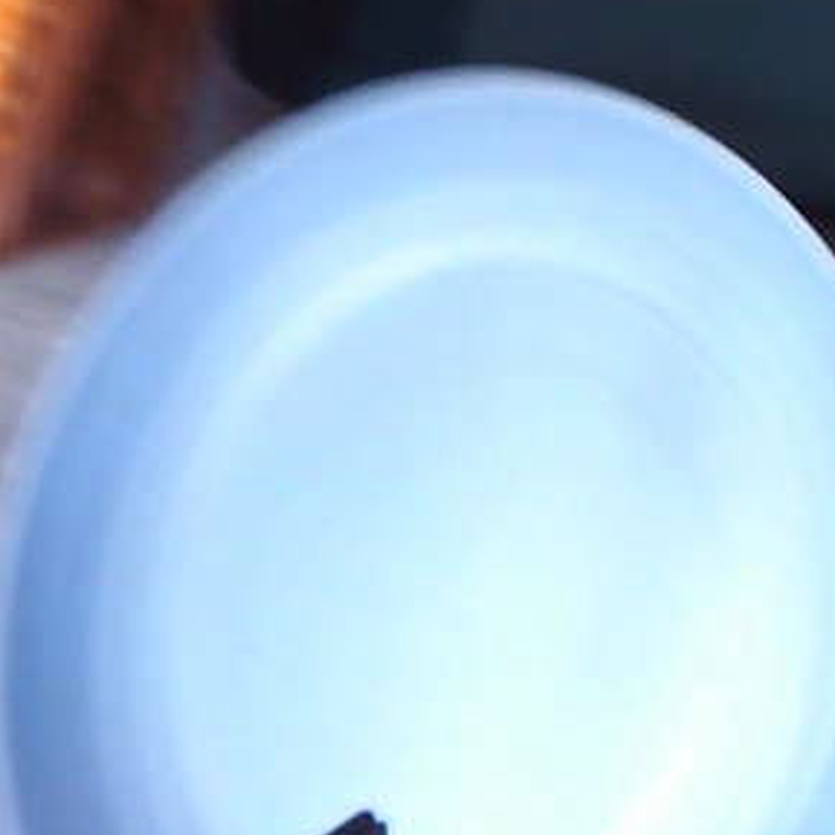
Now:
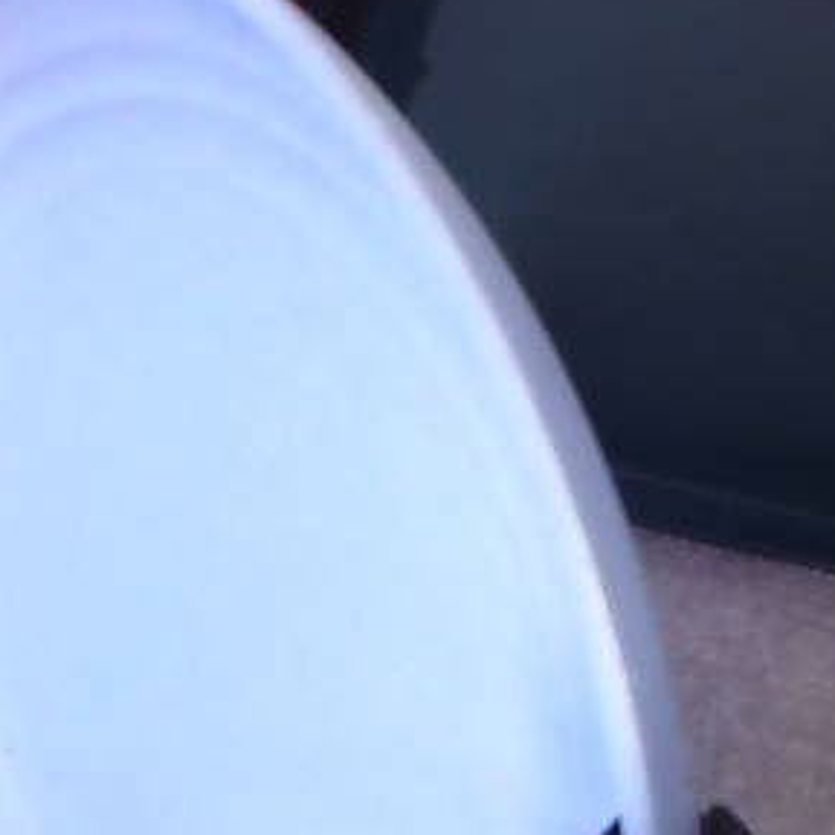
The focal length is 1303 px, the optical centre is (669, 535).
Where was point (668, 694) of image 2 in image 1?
moved
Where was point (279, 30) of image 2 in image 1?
moved
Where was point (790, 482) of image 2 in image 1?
out of view
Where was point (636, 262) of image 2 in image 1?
out of view
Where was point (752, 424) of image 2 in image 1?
out of view
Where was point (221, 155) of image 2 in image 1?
out of view
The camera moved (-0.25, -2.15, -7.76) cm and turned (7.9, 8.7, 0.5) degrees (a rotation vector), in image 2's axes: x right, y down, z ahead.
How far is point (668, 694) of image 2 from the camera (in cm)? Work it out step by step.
Same point in image 1: it moved, so can't triangulate
Estimated depth ≈ 9.8 cm
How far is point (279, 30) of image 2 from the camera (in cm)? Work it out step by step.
Same point in image 1: it moved, so can't triangulate
Estimated depth ≈ 10.6 cm
